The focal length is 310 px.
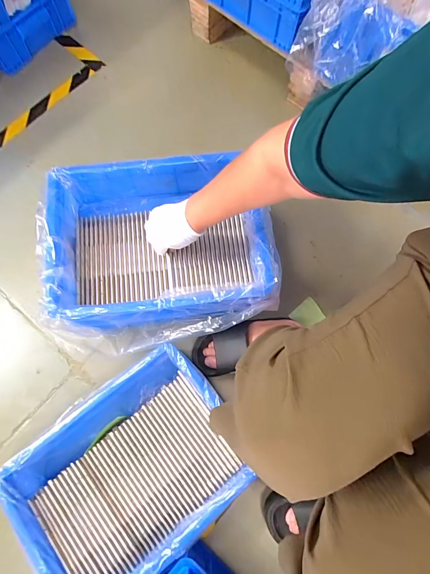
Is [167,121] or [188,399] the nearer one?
[188,399]

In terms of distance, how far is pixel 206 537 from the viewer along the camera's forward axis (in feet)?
2.10

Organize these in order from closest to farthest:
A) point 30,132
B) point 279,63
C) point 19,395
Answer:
point 19,395 → point 30,132 → point 279,63

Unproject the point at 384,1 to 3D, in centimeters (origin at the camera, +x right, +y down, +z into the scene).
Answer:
(30.7, -51.8, 55.9)

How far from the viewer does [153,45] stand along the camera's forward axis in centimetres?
91.9

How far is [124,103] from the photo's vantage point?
3.242ft

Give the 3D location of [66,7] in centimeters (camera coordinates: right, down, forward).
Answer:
(-41.2, -77.2, 85.3)

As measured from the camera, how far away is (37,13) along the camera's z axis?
824 millimetres

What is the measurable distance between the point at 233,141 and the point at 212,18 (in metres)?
0.37

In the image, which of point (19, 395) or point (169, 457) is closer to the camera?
point (169, 457)

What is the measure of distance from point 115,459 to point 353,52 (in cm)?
94.1

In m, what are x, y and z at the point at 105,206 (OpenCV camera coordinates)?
(-0.245, -0.180, 0.692)

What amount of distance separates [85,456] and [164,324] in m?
0.30

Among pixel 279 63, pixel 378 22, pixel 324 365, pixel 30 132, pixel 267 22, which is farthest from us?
pixel 279 63

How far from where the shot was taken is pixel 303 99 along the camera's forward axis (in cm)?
86.3

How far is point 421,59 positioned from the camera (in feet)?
0.62

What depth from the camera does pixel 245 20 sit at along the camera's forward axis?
792mm

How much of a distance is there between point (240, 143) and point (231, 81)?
21.0 cm

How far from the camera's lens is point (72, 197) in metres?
0.64

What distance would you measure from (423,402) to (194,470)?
47.6 centimetres

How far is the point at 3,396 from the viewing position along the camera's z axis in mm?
692

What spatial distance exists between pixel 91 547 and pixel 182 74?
123.1 centimetres

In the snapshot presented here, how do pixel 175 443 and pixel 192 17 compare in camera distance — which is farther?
pixel 192 17
